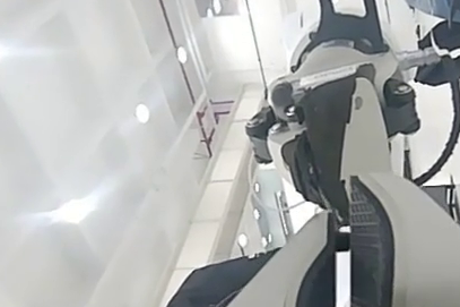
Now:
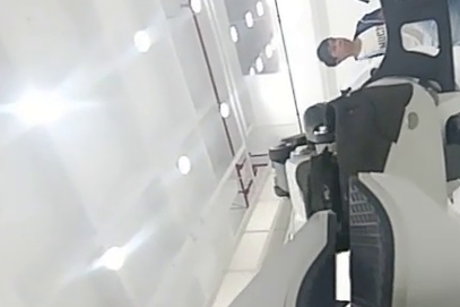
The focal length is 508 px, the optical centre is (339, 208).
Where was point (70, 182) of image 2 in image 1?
[21, 133]
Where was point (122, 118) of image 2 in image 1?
[72, 64]
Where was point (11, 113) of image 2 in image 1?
out of view
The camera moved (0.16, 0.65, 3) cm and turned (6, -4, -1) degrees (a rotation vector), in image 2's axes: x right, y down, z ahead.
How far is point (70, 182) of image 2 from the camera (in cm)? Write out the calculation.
Match in image 1: (21, 133)
Lens distortion: small
Corrected for the turn = (21, 133) rotated by (-6, 4, 1) degrees = (72, 184)
Disparity in x = 72 − 70 = 2 px, too small to triangulate
Estimated depth ≈ 421.5 cm
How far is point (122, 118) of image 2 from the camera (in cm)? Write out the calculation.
Match in image 1: (72, 64)
Lens distortion: small
Corrected for the turn = (72, 64) rotated by (-6, 4, 1) degrees = (123, 120)
Disparity in y = 120 − 118 = 2 px, too small to triangulate
Estimated depth ≈ 486.6 cm
